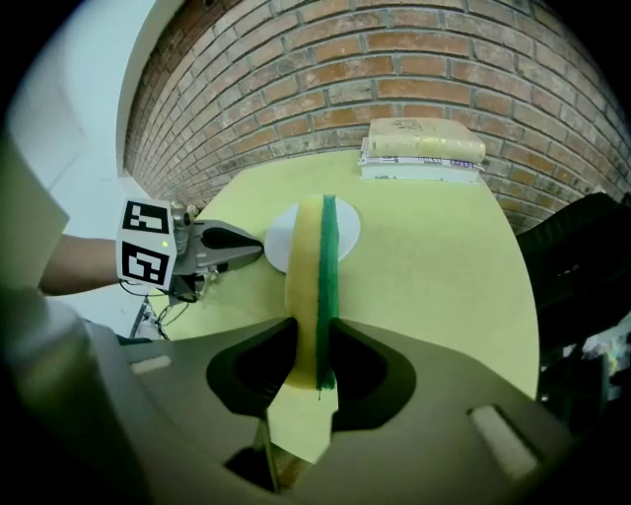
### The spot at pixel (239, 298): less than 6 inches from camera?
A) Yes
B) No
B)

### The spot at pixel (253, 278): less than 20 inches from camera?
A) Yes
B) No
A)

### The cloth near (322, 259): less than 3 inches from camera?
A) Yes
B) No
B)

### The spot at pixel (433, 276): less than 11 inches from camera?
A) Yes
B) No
A)

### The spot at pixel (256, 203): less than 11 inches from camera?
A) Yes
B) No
B)

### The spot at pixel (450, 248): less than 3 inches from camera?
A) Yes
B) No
B)

